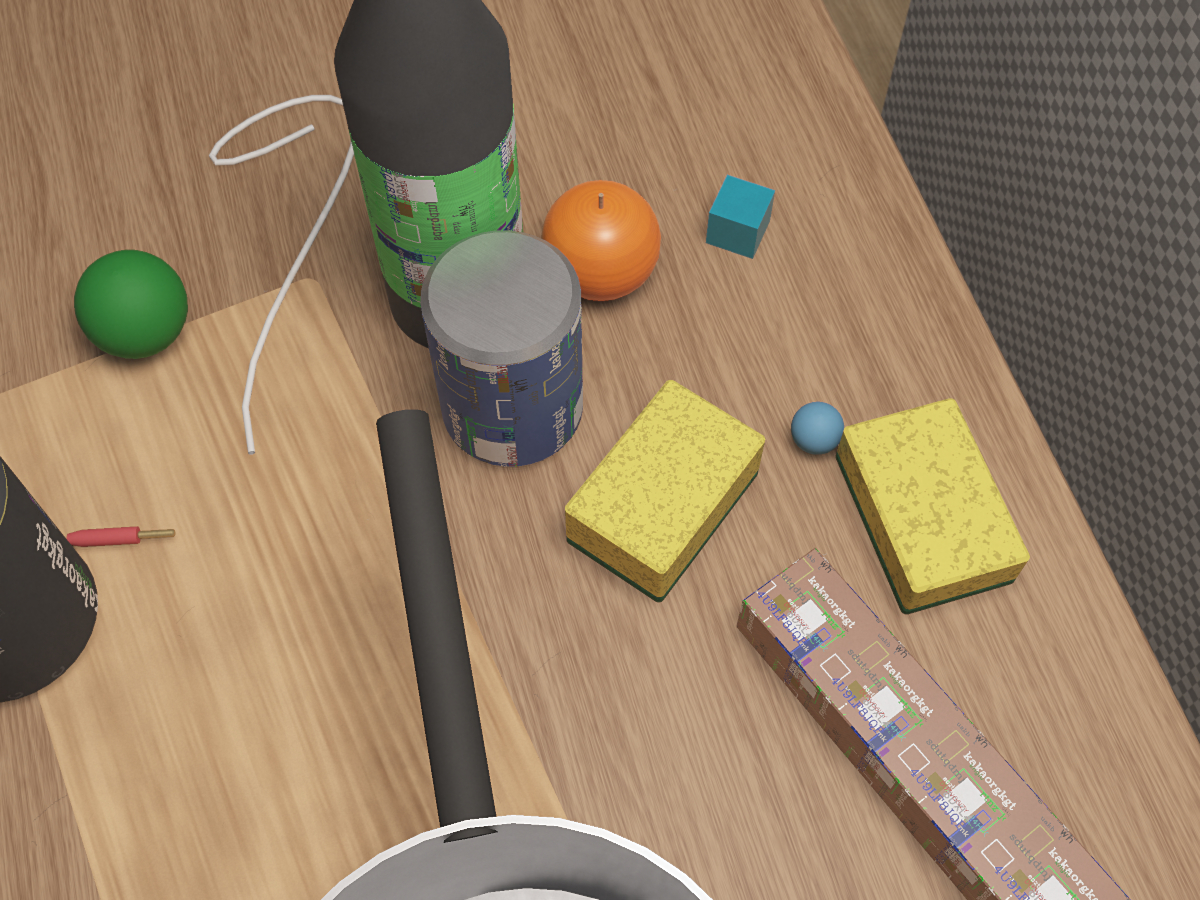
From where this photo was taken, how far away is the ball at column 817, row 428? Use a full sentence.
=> The distance from the camera to the ball at column 817, row 428 is 28.6 inches.
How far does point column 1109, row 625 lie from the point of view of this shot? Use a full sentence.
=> Point column 1109, row 625 sits 27.8 inches from the camera.
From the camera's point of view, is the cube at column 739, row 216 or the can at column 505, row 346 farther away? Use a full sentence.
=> Between the cube at column 739, row 216 and the can at column 505, row 346, the one that lies farther from the camera is the cube.
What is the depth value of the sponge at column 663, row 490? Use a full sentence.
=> The sponge at column 663, row 490 lies at roughly 27.4 inches from the camera.
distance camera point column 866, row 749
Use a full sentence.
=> Point column 866, row 749 is at a depth of 25.4 inches.
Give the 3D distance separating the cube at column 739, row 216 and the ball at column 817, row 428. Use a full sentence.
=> In the real scene, the cube at column 739, row 216 and the ball at column 817, row 428 are separated by 5.2 inches, point to point.
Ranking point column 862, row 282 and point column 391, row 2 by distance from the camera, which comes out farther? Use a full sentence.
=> Depth comparison of point column 862, row 282 and point column 391, row 2: the farther is point column 862, row 282.
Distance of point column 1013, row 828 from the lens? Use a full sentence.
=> Seen from the camera, point column 1013, row 828 lies at a depth of 24.6 inches.
